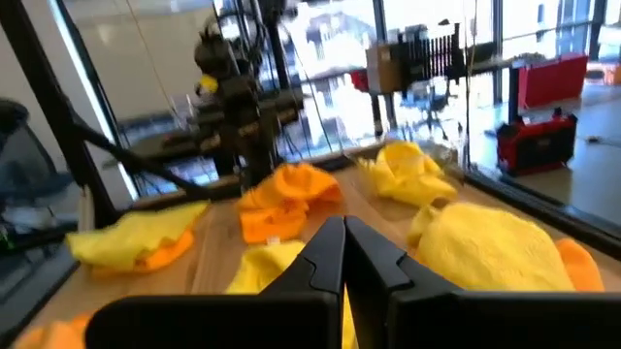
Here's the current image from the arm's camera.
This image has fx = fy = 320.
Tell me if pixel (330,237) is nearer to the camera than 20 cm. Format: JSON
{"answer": true}
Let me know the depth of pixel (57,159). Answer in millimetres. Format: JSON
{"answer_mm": 2489}
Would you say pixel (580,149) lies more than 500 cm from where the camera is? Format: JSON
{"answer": false}
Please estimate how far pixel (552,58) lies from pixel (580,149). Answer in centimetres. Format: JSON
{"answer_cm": 163.9}
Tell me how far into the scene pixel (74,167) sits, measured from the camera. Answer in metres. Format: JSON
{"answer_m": 0.642}
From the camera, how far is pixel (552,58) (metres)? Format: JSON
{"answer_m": 3.732}
